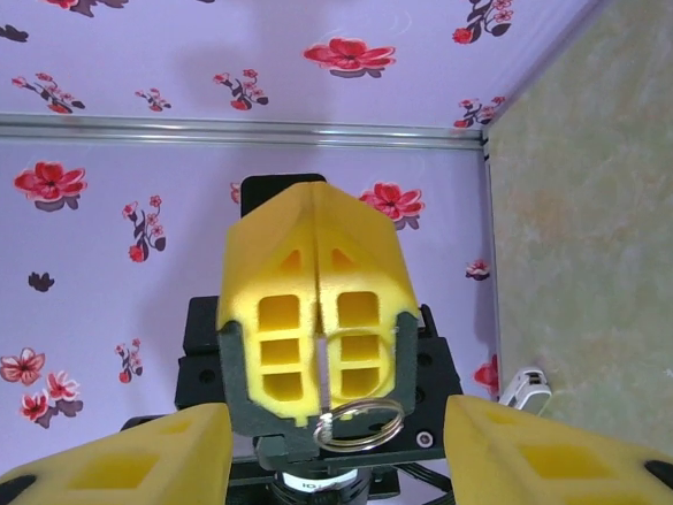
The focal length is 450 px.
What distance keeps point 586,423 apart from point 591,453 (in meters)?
0.47

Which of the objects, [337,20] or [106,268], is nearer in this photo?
[337,20]

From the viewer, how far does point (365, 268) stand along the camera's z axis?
10.5cm

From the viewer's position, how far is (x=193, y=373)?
16.0 cm

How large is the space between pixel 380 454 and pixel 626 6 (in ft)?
1.53

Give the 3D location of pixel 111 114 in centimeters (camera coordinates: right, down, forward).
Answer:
(-37.5, -22.9, 73.0)

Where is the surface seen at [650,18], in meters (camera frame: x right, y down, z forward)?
(0.268, -0.199, 0.380)

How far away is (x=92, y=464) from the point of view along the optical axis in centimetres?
6.9

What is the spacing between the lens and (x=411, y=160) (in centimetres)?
80.0

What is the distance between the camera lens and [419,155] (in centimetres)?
80.2

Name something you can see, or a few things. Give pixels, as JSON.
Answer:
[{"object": "metal ring", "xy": [358, 421]}]

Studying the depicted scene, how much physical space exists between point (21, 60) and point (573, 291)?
747 mm

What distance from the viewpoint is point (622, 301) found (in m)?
0.41

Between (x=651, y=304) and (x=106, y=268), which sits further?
(x=106, y=268)

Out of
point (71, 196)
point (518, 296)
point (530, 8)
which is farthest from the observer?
point (71, 196)

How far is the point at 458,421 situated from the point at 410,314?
0.03 metres

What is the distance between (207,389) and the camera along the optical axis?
0.16m

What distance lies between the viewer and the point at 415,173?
79.8cm
